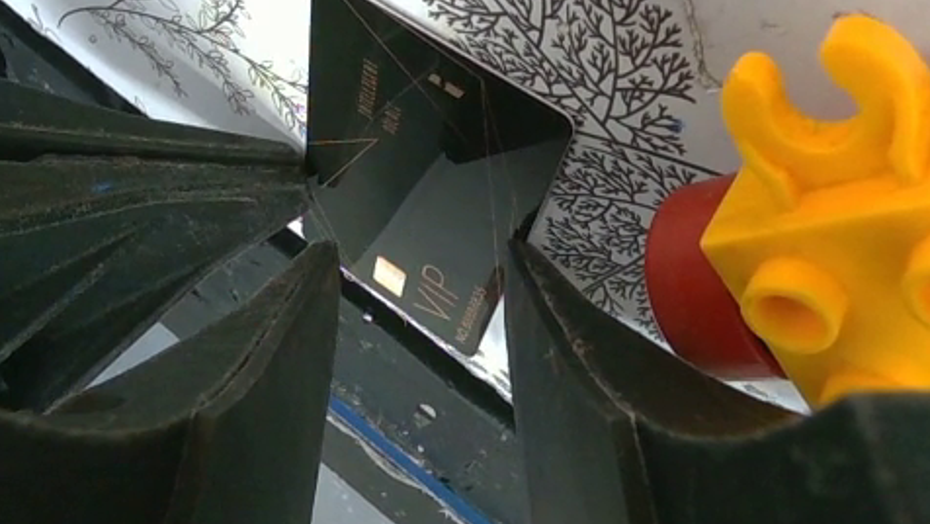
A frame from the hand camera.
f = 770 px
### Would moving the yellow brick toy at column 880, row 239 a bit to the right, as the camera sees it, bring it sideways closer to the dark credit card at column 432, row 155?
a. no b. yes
a

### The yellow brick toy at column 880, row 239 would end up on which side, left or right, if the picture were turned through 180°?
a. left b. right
a

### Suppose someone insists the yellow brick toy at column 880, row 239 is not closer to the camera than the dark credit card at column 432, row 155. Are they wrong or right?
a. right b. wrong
b

